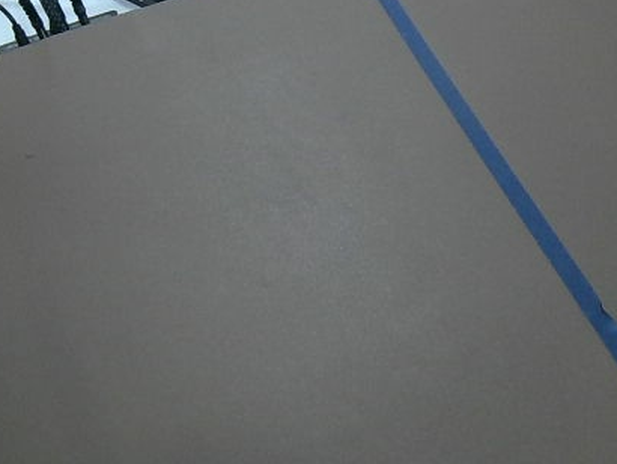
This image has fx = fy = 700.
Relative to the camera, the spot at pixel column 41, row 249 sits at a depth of 13.0 in.
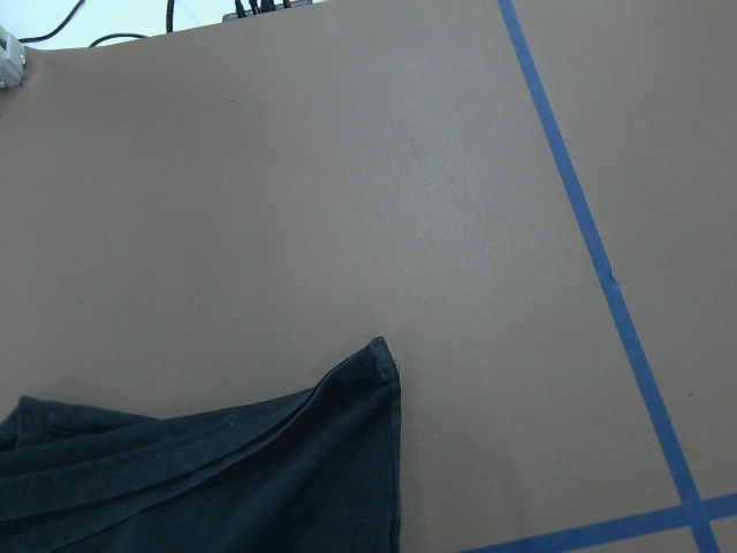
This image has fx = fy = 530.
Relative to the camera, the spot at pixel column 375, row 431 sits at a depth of 11.7 in.
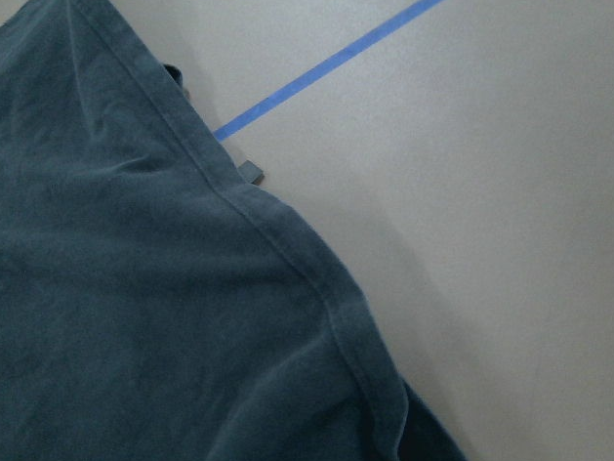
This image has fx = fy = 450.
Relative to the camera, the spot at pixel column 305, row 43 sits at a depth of 12.4 in.
